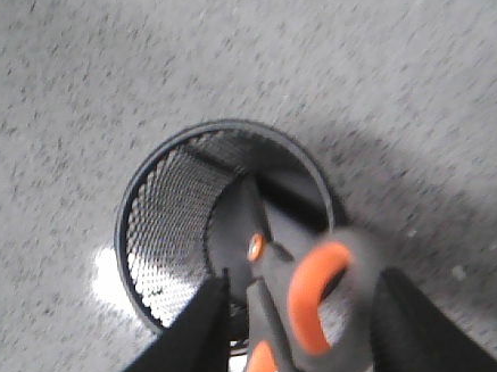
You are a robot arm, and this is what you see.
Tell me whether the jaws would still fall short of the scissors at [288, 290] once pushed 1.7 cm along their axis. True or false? True.
